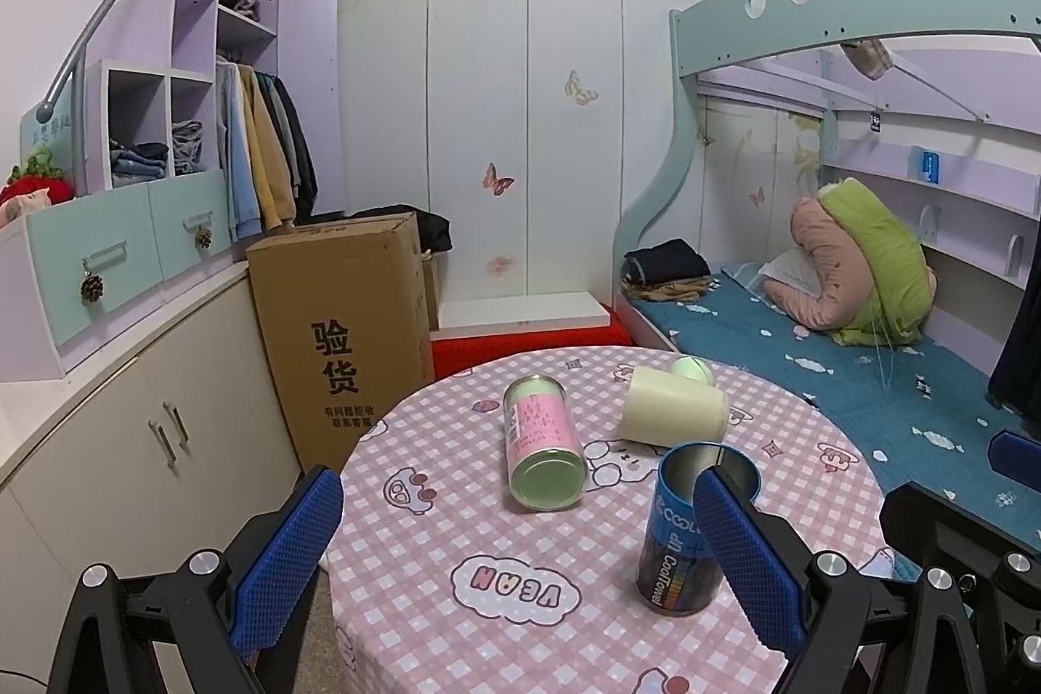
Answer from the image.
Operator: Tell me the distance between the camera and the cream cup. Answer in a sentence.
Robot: In this image, the depth of the cream cup is roughly 0.404 meters.
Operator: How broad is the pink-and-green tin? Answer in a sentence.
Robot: In reality, the pink-and-green tin is 0.063 meters wide.
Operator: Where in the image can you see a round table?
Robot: (518, 661)
